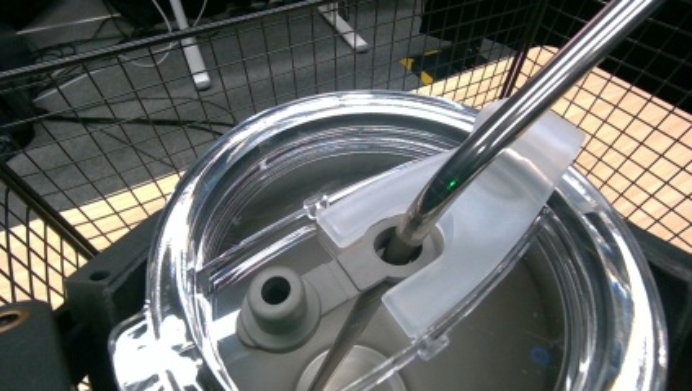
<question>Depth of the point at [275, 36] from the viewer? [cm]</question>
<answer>174 cm</answer>
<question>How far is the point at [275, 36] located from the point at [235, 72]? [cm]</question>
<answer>33 cm</answer>
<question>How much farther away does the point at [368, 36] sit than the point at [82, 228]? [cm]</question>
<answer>141 cm</answer>
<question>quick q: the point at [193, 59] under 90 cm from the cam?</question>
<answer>nope</answer>
